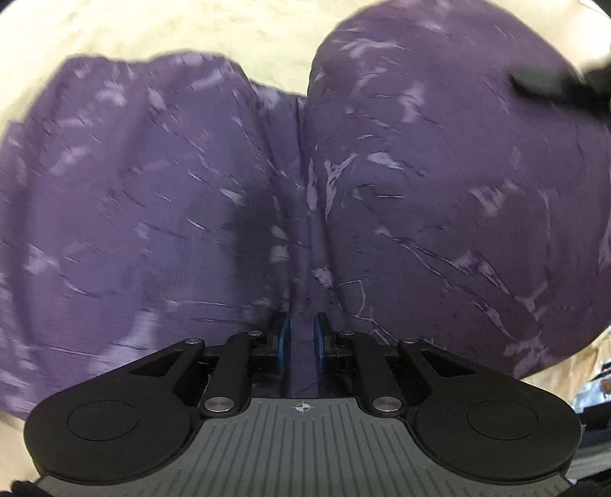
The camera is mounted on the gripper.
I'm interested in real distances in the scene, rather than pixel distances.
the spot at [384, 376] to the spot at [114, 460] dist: 2.8 inches
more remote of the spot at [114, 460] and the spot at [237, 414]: The spot at [237, 414]
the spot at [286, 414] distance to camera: 2.4 inches
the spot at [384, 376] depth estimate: 2.9 inches
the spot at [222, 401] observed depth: 2.5 inches
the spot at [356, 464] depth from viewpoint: 1.8 inches
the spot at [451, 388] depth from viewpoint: 2.5 inches
